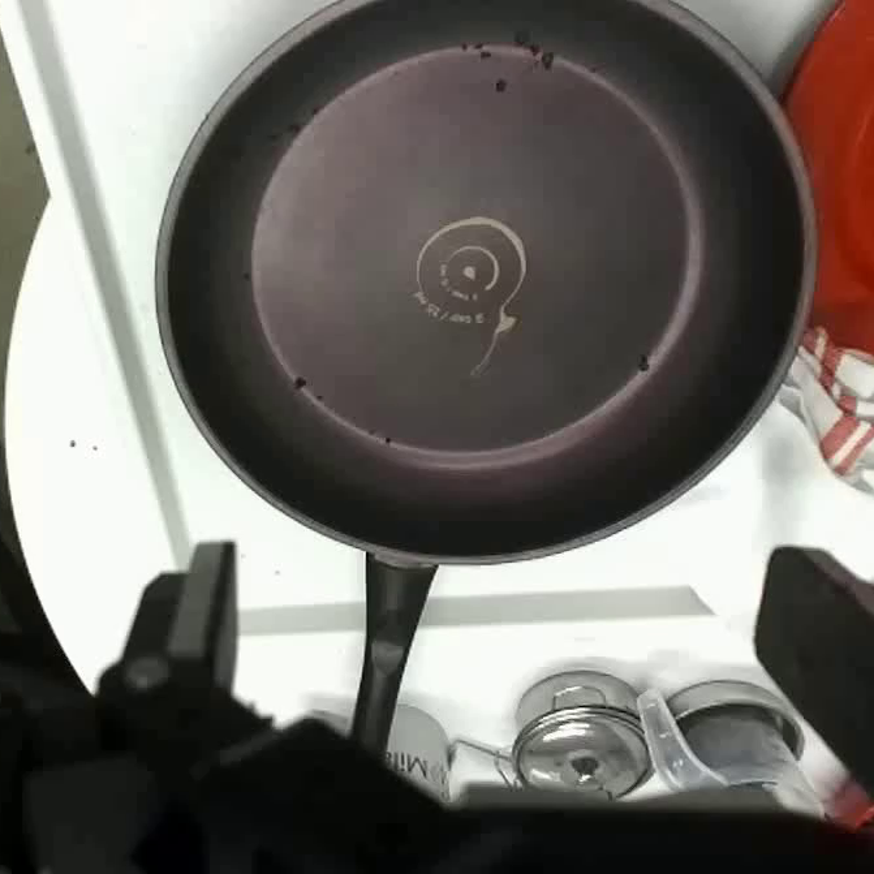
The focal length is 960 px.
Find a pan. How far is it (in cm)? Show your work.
Position in the image: (485, 239)
Edges: (237, 474), (734, 49)
Span in the image = √((734 − 237)² + (474 − 49)²) = 654 px
Physical span ≈ 31.2 cm
Distance from the camera = focal length × physical span / span in the image = 960 × 31.2 / 654 = 45.8 cm
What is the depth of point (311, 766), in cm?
9.1
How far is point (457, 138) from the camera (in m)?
0.475
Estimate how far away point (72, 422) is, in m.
0.605
